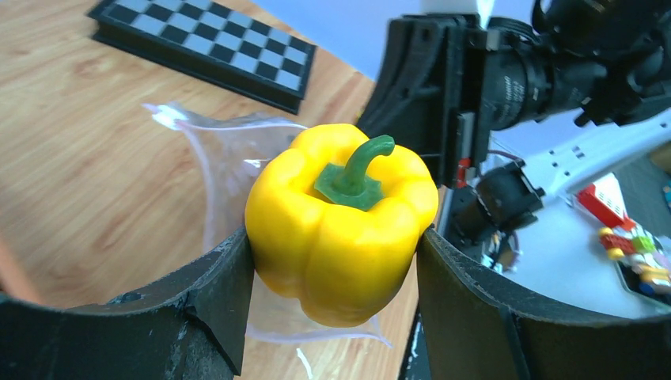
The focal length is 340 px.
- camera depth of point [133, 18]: 49.1 cm
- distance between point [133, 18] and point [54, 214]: 30.8 cm
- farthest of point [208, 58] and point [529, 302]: point [208, 58]
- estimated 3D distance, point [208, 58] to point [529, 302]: 54.6 cm
